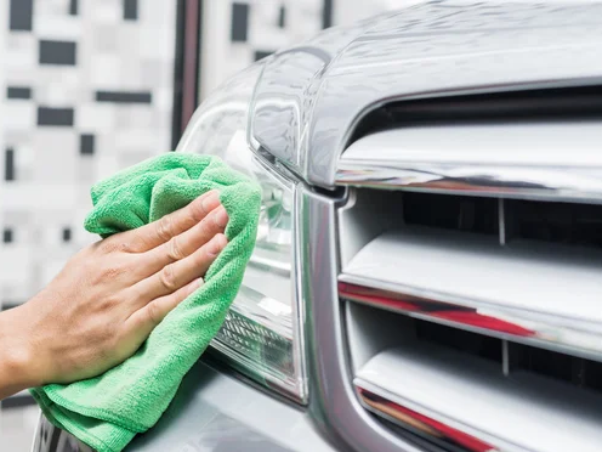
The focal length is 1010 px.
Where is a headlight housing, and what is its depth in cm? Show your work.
Location: (272, 255)
Opposite edges: (231, 80), (284, 394)
Apparent size = √((284 − 231)² + (394 − 80)²) = 318 px
Physical size ≈ 26.0 cm
Distance = focal length × physical size / apparent size = 1010 × 26.0 / 318 = 82.6 cm
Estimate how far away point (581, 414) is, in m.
0.65
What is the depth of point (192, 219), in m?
0.84
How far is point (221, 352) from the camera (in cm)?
84.6
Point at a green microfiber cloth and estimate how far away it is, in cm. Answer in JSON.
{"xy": [183, 326], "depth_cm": 80.1}
